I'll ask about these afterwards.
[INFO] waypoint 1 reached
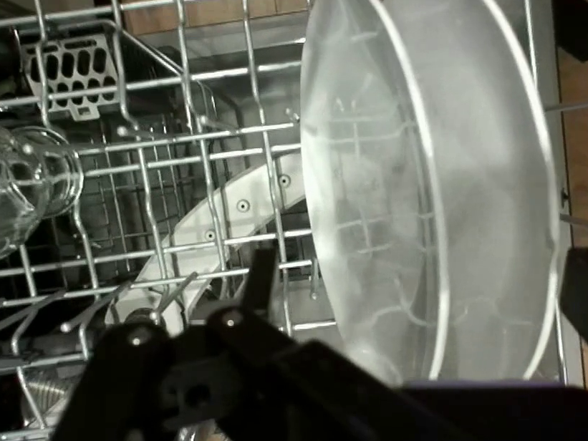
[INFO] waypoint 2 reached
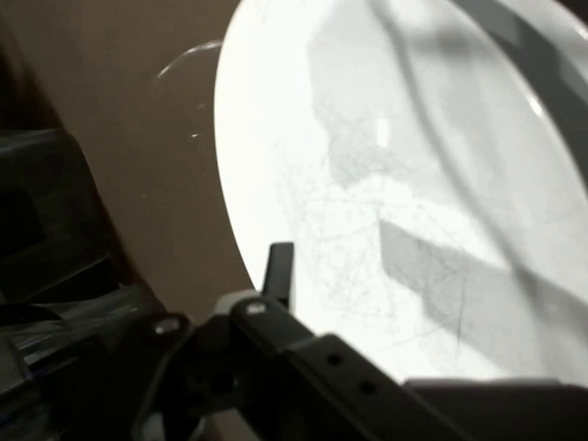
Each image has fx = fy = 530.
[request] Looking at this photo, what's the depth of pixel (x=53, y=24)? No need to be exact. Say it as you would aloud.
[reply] Eighteen inches.
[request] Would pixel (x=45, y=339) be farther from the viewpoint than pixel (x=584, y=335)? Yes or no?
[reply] Yes.
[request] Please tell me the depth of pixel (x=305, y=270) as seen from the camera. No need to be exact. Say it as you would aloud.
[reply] Nine inches.
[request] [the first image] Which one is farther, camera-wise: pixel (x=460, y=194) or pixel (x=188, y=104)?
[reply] Pixel (x=188, y=104).
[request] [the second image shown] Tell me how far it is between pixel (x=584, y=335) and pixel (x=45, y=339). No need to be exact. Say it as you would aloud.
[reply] Eighteen inches.
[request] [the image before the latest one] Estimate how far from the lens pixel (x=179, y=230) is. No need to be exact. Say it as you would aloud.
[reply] Fifteen inches.
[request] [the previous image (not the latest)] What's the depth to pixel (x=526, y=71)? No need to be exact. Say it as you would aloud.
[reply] Six inches.
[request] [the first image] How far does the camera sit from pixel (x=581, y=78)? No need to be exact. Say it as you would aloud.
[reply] Thirty-five inches.
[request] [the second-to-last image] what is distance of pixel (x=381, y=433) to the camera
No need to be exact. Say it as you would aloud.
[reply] Three inches.
